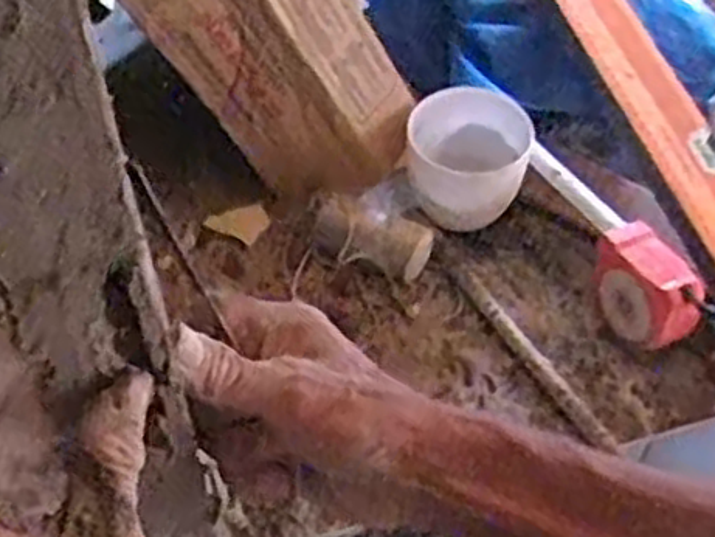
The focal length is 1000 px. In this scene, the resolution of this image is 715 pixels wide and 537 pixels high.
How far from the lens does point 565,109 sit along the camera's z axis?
852 millimetres

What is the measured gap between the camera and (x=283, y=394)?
38.3 cm

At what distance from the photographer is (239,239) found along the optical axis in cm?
81.2

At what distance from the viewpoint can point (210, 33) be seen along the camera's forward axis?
0.681m

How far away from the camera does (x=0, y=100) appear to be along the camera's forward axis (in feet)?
0.785

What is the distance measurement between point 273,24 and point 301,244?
0.655 ft

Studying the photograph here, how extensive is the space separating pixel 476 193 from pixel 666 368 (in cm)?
19.1

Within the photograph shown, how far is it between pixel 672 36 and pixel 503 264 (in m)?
0.270

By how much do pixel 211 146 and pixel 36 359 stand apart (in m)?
0.489

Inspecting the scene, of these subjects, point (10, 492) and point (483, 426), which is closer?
point (10, 492)

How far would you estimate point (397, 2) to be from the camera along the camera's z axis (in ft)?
3.030

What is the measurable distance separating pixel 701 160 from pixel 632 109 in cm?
6.6

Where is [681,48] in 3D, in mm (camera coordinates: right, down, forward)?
(287, -194, 893)

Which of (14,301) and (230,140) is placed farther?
(230,140)

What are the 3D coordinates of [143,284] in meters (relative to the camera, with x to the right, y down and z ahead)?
(-0.067, 0.005, 0.309)

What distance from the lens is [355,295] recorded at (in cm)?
80.6

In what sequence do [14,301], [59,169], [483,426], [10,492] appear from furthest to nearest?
[483,426] > [10,492] > [14,301] > [59,169]

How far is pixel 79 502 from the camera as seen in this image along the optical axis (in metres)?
0.310

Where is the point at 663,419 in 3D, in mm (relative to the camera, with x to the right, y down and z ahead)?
(213, 106, 706)

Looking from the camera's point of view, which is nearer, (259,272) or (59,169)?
(59,169)

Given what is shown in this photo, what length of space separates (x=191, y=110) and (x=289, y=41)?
0.121 metres

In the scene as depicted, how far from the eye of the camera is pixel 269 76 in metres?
0.715

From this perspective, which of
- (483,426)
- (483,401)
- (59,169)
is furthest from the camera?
(483,401)
